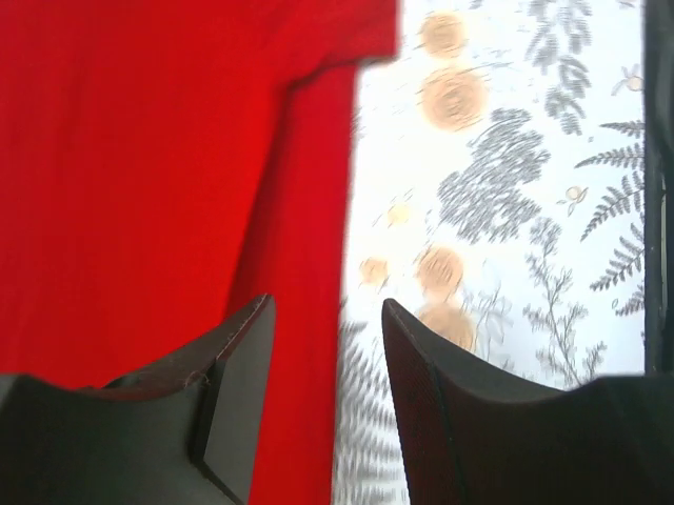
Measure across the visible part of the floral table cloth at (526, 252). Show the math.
Actual size ≈ 17.2 cm
Edges: (346, 251), (643, 253)
Apparent size = √((643 - 346)² + (253 - 251)²) = 297 px
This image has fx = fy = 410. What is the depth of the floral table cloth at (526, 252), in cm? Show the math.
Depth = focal length · actual size / apparent size = 410 · 17.2 / 297 = 23.7 cm
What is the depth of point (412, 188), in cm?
25.5
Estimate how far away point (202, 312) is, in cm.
26.5
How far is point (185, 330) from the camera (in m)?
0.267
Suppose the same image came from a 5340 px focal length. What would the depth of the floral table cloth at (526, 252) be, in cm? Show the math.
Depth = focal length · actual size / apparent size = 5340 · 17.2 / 297 = 309.3 cm
